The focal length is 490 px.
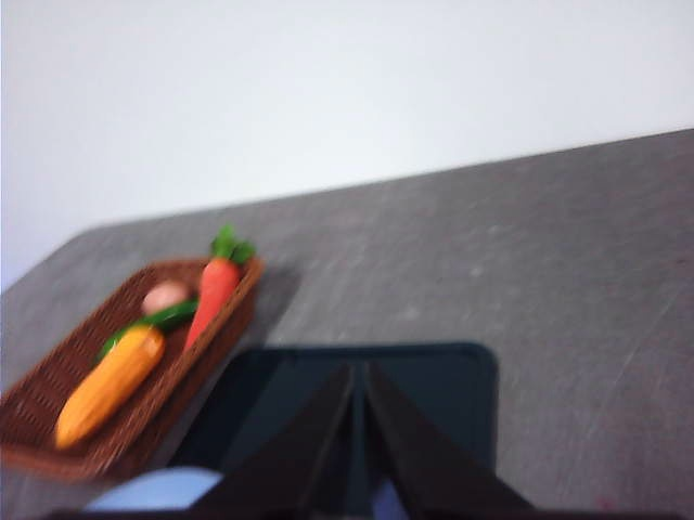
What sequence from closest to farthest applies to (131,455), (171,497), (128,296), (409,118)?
(171,497)
(131,455)
(128,296)
(409,118)

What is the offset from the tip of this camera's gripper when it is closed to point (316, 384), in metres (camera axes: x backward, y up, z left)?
(-0.327, -0.086, 0.037)

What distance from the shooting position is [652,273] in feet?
1.457

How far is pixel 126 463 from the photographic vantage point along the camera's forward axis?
41.4cm

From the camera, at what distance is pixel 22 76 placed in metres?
0.845

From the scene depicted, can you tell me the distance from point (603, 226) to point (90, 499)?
559 millimetres

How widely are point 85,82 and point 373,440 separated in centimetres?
91.8

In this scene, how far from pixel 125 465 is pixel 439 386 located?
0.895ft

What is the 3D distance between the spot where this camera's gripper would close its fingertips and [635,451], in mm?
284

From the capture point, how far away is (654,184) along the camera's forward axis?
0.557 m

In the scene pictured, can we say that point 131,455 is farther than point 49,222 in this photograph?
No

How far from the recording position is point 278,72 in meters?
0.725

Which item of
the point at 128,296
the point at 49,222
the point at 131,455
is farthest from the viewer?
the point at 49,222

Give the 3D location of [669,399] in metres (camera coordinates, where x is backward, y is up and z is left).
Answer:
(-0.341, -0.098, -0.218)

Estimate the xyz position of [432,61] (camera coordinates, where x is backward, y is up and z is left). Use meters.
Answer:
(-0.661, 0.266, -0.103)

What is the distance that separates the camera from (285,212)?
0.801 m

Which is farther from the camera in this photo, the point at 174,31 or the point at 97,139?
the point at 97,139

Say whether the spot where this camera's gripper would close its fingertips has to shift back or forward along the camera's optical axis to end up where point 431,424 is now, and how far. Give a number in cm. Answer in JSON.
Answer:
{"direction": "back", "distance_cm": 3.4}

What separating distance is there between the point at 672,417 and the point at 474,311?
0.182 metres

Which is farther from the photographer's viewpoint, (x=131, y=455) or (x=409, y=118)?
(x=409, y=118)

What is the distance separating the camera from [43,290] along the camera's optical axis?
83.3 centimetres

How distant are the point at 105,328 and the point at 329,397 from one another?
1.911 ft

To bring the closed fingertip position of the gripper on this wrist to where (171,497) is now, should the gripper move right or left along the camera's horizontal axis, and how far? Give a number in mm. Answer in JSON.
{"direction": "left", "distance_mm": 128}

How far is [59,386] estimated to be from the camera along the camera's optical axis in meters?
0.542

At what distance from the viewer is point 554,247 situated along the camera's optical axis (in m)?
0.516

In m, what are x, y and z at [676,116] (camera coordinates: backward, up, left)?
(-0.624, 0.181, -0.408)

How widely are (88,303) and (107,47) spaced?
403mm
